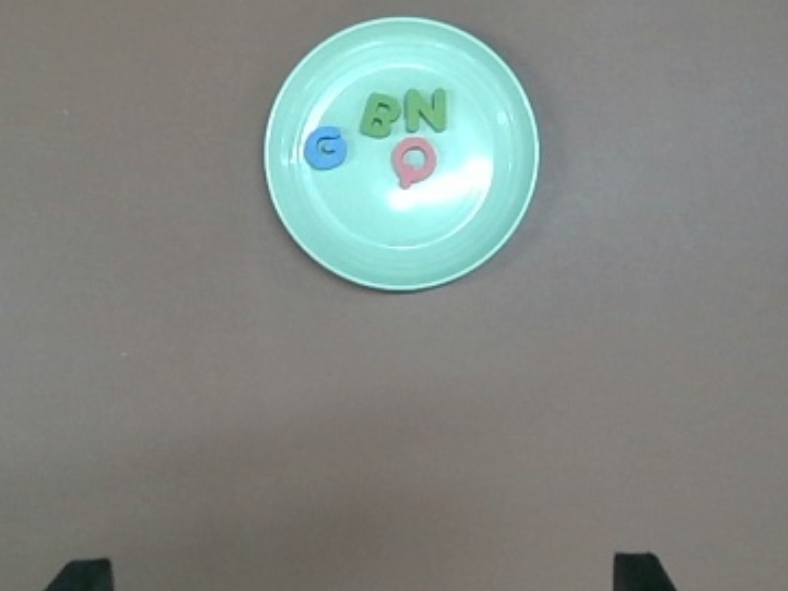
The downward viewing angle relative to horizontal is 86 deg.
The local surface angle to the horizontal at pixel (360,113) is 1 deg.
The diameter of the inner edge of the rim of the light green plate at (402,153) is 183 millimeters.
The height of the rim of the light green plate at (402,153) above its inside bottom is 14 millimeters.
